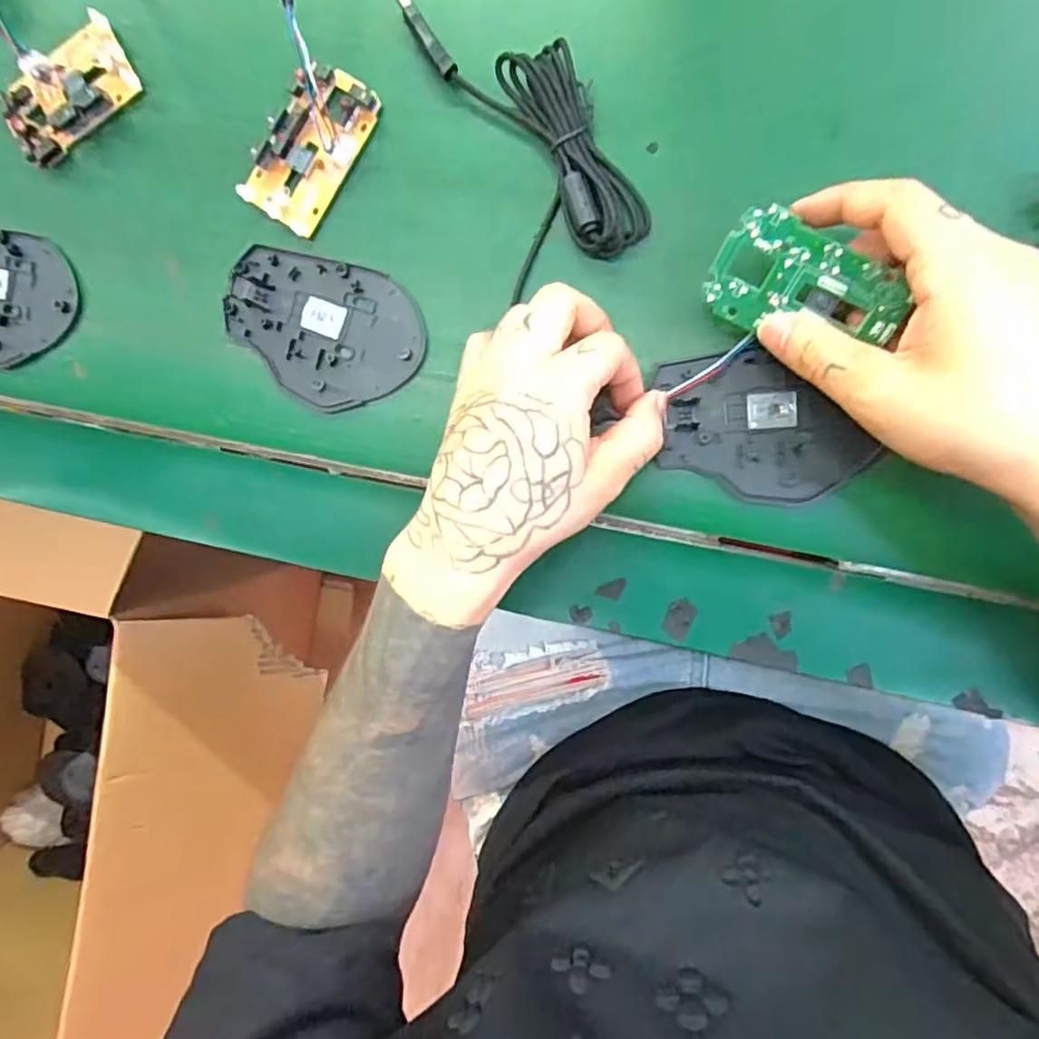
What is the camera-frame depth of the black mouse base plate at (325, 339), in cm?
33.8
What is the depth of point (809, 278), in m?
0.27
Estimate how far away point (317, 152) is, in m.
0.33
